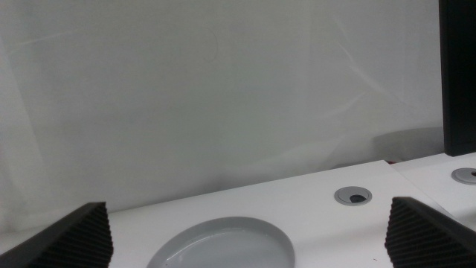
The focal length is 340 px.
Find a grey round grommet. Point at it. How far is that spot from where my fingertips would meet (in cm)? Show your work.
Where the fingertips would meet: pixel (253, 226), depth ≈ 11.9 cm
Grey round grommet: pixel (352, 196), depth ≈ 54.0 cm
Forward = object depth - fingertip depth = 54.0 - 11.9 = 42.1 cm
Right of the fingertips ≈ 18.5 cm
Down from the fingertips ≈ 6.5 cm
Distance = sqrt(forward^2 + right^2 + down^2) = sqrt(42.1^2 + 18.5^2 + 6.5^2) = 46.4 cm
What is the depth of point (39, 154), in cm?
57.0
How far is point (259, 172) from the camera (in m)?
0.649
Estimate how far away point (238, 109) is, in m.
0.600
